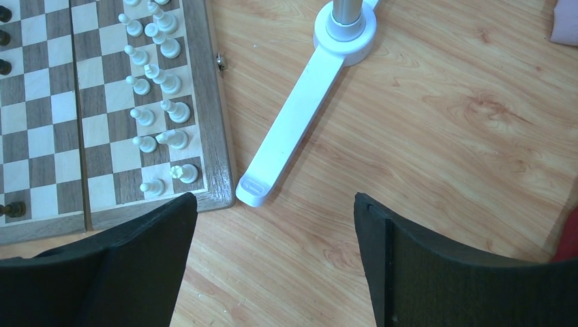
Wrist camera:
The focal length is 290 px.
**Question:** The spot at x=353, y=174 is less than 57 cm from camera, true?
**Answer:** Yes.

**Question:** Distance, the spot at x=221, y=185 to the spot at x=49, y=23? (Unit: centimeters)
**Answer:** 26.0

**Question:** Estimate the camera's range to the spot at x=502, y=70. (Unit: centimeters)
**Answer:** 27.4

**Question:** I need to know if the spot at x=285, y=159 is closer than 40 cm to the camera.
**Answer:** Yes.

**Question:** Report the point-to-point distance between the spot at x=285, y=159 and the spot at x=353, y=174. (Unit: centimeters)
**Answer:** 6.7

